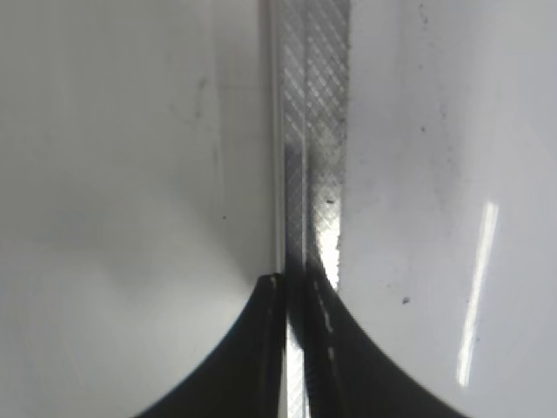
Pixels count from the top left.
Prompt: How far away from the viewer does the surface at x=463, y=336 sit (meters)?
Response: 0.137 meters.

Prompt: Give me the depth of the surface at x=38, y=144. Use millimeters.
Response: 101 millimeters.

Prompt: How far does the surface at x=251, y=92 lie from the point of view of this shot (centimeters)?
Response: 10.4 centimeters.

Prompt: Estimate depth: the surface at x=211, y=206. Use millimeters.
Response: 113 millimeters.

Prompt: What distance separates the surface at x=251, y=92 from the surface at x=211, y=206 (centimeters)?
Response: 3.2 centimeters.

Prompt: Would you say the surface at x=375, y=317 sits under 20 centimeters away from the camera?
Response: Yes.

